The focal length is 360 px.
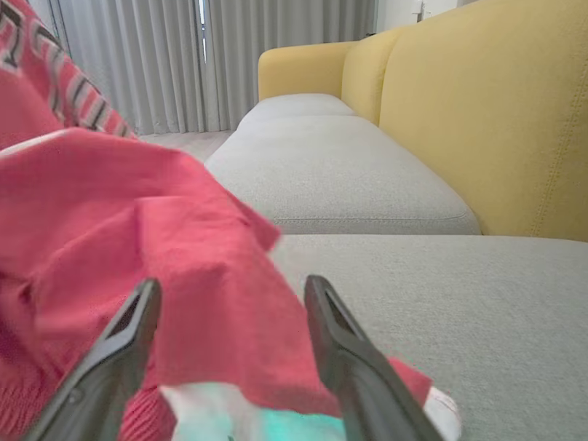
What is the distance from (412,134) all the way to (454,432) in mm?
1016

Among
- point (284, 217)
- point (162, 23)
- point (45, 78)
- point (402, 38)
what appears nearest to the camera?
point (45, 78)

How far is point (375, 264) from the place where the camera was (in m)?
0.373

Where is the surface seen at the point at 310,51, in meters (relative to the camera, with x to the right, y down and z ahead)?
(0.097, -1.156, 2.651)

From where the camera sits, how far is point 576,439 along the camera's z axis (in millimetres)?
202

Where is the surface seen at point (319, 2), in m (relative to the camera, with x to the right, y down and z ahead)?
(0.198, -1.830, 3.291)

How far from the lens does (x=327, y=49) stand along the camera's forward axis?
264.8cm

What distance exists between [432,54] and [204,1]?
2937mm

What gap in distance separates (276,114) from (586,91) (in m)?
1.312

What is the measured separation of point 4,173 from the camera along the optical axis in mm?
138

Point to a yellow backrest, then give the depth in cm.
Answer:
(525, 114), 59.8 cm

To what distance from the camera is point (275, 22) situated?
3.336 meters

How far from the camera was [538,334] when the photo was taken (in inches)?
11.08

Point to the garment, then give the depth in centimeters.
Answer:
(52,246), 14.5 centimeters

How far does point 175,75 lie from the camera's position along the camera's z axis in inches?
136.29

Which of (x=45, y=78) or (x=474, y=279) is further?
(x=474, y=279)

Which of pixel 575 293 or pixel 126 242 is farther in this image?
pixel 575 293

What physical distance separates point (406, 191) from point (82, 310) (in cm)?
62.3

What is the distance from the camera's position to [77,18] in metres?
3.247
